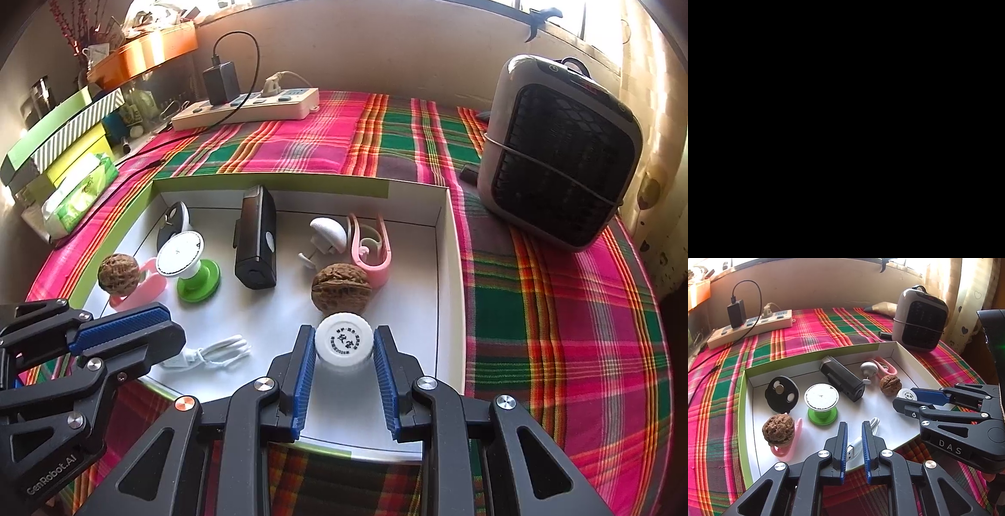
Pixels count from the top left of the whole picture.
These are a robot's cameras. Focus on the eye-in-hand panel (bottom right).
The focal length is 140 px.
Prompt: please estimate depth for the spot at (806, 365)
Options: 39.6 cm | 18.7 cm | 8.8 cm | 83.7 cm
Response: 18.7 cm

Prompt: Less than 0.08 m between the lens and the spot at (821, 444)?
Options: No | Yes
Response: No

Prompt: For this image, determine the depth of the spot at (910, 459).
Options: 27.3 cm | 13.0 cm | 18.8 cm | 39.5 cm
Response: 13.0 cm

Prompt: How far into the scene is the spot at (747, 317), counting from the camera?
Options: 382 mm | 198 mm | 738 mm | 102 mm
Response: 382 mm

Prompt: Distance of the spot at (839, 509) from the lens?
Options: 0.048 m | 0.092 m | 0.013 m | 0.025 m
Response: 0.092 m

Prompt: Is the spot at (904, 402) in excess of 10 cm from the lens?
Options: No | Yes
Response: Yes

